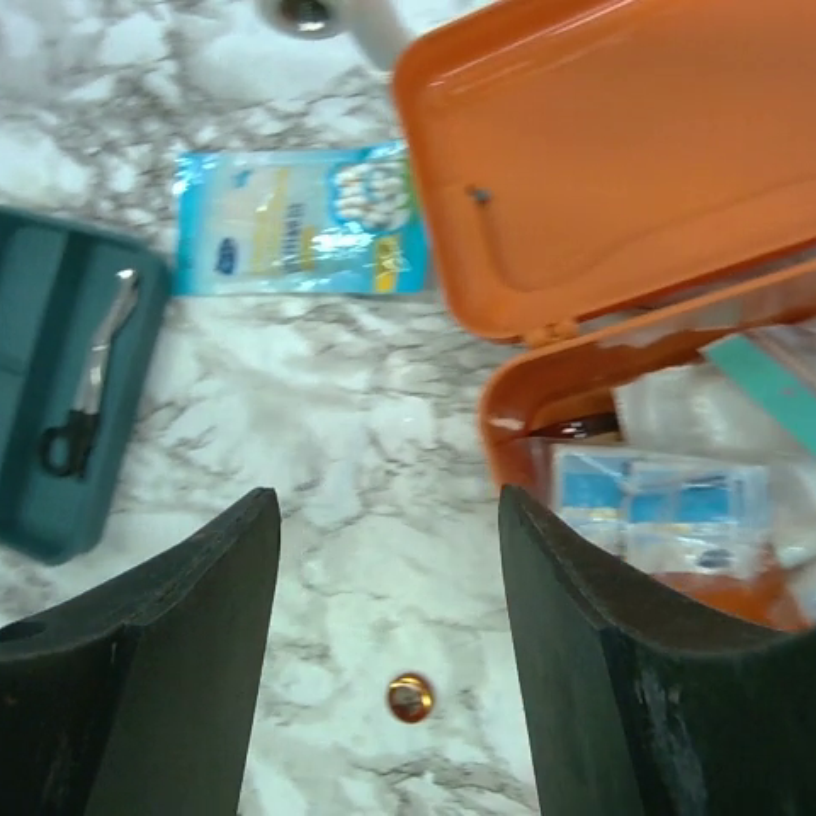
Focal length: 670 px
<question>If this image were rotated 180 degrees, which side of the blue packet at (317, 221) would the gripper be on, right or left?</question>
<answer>Left.</answer>
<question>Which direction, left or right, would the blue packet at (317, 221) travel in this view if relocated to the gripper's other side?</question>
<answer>Right.</answer>
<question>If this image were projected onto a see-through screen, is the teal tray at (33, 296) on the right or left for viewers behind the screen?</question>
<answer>Right.</answer>
